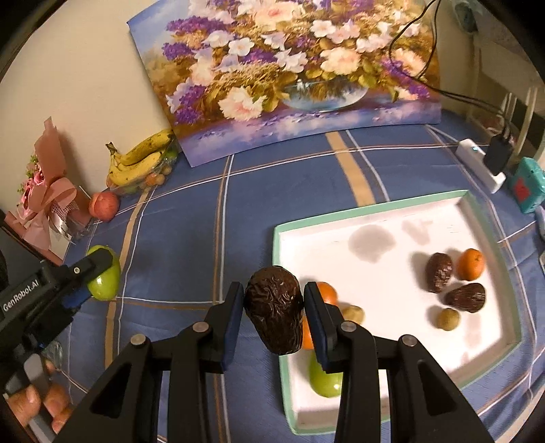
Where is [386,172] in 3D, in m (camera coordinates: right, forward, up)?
(0.177, 0.280, 0.096)

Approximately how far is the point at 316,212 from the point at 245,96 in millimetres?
253

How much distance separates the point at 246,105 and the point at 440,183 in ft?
1.197

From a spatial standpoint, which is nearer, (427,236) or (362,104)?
(427,236)

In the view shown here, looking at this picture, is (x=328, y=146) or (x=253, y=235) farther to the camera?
(x=328, y=146)

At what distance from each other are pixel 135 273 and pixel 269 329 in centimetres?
31.1

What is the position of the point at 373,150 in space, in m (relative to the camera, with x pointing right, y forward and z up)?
(0.179, 0.314, 0.146)

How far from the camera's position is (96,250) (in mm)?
128

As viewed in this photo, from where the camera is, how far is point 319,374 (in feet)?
0.498

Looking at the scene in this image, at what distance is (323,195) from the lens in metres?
0.286

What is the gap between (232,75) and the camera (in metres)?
0.292

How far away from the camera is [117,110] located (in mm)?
348

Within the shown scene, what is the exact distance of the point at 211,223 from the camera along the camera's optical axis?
31.8 centimetres

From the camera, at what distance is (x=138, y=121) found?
1.268ft

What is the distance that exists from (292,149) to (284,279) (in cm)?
31.0

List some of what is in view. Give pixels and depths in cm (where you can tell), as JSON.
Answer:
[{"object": "white tray", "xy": [372, 209], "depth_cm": 23.3}, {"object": "flower painting", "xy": [293, 78], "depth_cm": 29.7}, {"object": "blue checked desk", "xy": [191, 245], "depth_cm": 30.6}, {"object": "small round tan fruit", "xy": [448, 319]}, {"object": "white power strip", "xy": [479, 165]}]

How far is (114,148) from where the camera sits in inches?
15.72

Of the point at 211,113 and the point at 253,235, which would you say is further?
the point at 211,113
